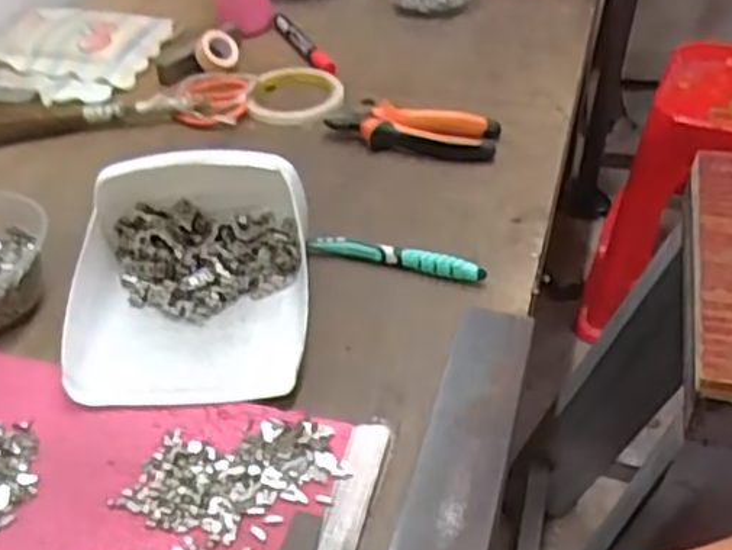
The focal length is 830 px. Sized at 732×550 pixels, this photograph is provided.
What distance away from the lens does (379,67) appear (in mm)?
844

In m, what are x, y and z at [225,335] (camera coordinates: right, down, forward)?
(-0.093, 0.040, 0.552)

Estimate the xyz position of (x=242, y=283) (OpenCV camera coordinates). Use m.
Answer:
(-0.086, 0.006, 0.578)

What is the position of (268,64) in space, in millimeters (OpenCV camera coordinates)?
(-102, -220, 877)

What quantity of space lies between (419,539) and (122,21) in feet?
2.25

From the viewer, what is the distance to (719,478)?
615 millimetres

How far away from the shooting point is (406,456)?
481 mm

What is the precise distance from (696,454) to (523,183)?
24.8cm

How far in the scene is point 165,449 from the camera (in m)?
0.47

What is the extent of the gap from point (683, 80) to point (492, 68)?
2.197 feet

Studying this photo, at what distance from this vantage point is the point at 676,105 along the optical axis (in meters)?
1.34

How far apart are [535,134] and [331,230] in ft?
0.74

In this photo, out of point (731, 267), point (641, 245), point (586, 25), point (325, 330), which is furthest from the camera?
point (641, 245)

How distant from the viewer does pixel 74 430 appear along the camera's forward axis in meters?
0.49

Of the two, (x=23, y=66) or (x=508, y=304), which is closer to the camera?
(x=508, y=304)

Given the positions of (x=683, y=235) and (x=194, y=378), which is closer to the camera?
(x=194, y=378)

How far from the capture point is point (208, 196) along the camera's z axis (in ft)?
1.99

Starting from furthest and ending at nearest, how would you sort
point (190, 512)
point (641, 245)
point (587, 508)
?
point (641, 245) → point (587, 508) → point (190, 512)

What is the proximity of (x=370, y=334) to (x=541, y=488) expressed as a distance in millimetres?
658

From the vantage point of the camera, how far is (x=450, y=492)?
456 millimetres

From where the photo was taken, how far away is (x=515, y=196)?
67.4 cm

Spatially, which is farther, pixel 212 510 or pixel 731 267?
pixel 731 267

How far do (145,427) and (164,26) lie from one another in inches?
22.60
